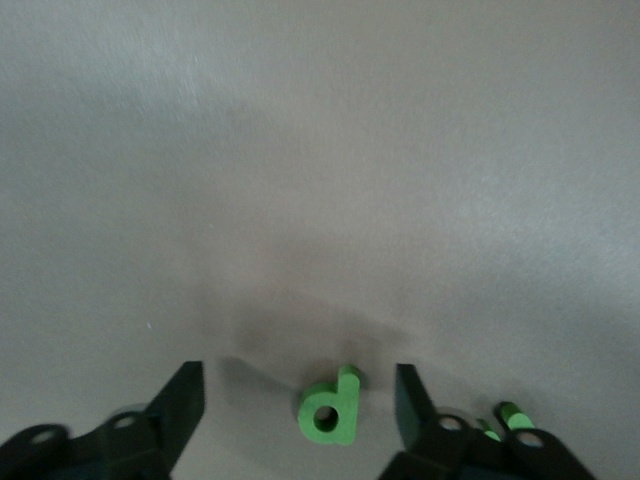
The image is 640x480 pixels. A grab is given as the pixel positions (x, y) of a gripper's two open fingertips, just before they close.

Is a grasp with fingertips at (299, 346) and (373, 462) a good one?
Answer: Yes

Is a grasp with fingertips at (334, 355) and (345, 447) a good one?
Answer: Yes

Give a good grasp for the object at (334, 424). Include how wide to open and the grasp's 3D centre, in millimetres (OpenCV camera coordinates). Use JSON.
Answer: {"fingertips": [[272, 398], [381, 403]], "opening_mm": 46, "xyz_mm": [2, 66, 162]}

